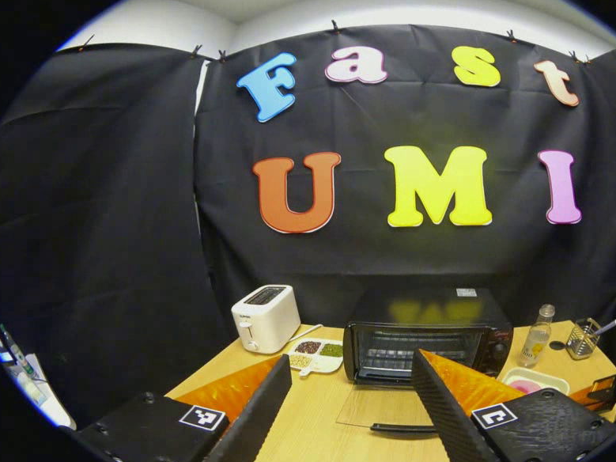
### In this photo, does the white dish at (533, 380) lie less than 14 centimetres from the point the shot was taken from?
No

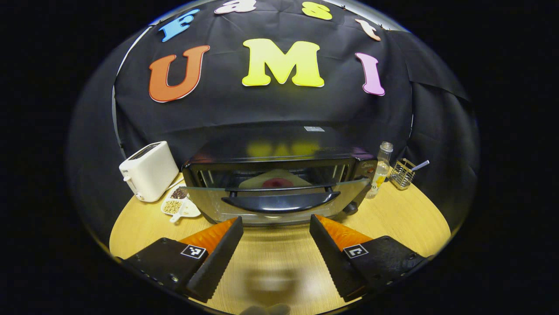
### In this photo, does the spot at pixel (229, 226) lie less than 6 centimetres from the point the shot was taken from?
No

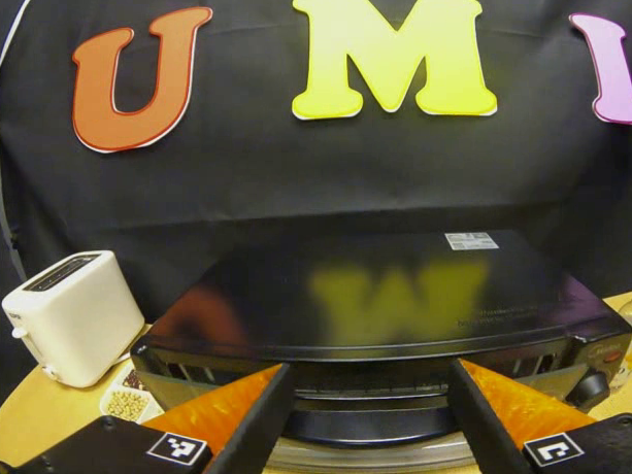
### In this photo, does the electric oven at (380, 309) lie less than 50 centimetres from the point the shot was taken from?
Yes

